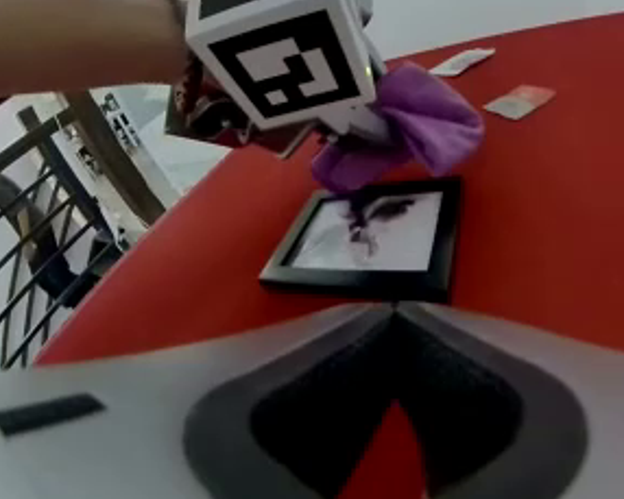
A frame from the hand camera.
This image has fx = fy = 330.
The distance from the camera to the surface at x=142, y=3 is 13.2cm.
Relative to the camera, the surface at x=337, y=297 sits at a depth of 24.6cm.
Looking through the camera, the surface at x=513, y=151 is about 25.7cm away.
